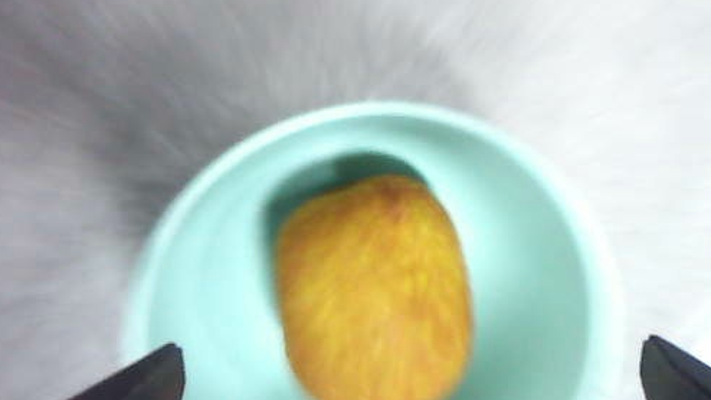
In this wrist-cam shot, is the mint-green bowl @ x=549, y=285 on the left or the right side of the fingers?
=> right
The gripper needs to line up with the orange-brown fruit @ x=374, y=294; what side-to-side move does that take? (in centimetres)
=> left by 1.1
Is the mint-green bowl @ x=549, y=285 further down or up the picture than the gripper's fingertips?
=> up
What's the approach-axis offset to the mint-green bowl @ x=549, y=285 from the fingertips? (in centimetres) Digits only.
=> 5.8
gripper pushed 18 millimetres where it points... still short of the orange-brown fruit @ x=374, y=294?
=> yes
